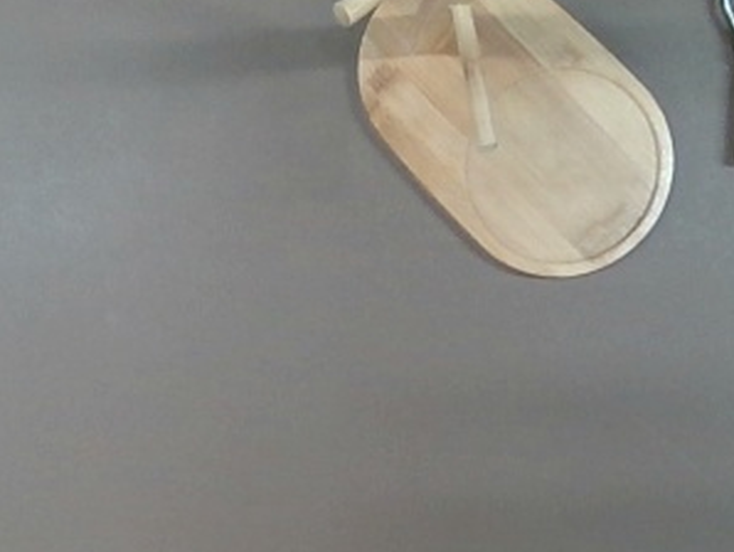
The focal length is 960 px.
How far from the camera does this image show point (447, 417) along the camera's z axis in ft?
2.066

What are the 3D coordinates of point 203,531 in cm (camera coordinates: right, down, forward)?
(-10.9, 17.0, 61.5)

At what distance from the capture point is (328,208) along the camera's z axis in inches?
24.55

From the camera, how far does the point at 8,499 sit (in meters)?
0.603

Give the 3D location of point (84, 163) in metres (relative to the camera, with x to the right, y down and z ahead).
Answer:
(-0.182, -0.072, 0.610)

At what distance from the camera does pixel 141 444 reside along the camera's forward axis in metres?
0.612

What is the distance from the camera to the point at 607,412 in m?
0.639

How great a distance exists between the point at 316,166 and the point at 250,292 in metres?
0.090

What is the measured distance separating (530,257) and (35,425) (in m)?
0.339

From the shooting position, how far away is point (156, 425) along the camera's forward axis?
613 millimetres

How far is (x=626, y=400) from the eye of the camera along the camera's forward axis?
0.640 meters

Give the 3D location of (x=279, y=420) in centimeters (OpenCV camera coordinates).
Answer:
(-5.8, 9.5, 62.0)

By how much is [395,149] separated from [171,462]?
0.812 ft

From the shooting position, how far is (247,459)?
0.618 meters

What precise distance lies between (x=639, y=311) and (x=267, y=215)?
24.6 centimetres

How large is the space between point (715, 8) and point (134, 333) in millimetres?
417

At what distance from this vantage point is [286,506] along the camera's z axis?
2.036 feet

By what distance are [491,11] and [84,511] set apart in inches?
16.18
